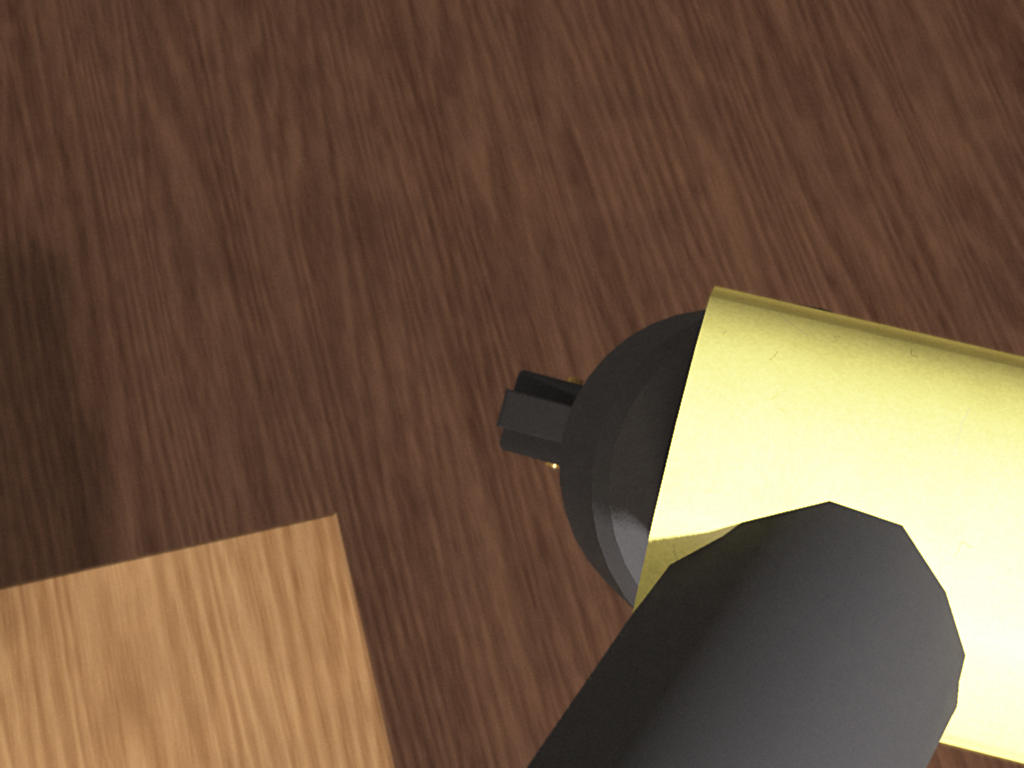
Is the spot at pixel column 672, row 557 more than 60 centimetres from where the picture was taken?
no

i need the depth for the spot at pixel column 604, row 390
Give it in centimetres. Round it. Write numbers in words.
thirty-nine centimetres

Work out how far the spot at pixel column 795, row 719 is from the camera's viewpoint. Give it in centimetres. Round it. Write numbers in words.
twenty-four centimetres

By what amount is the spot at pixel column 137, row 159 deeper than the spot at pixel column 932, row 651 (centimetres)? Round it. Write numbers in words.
one hundred eighty centimetres

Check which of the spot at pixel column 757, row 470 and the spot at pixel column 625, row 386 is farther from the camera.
the spot at pixel column 625, row 386

